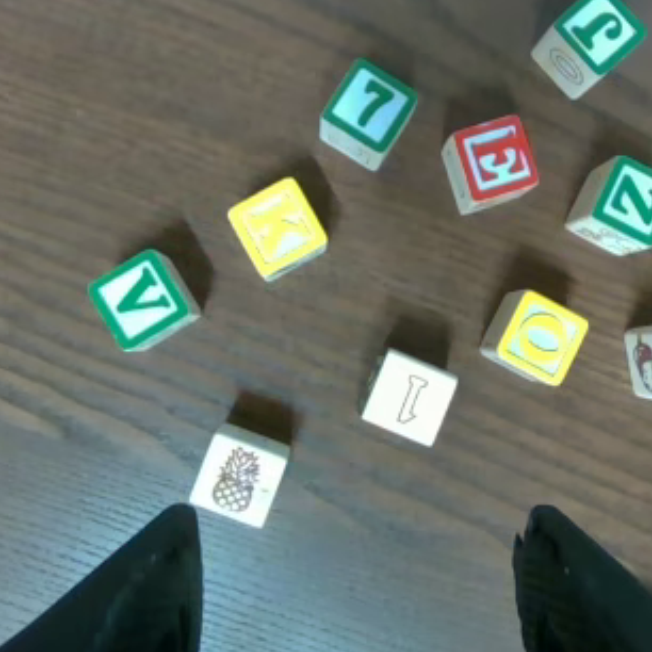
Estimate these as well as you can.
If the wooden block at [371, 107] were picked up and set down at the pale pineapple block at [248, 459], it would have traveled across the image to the left.
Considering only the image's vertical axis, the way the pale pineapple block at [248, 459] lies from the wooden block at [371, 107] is down.
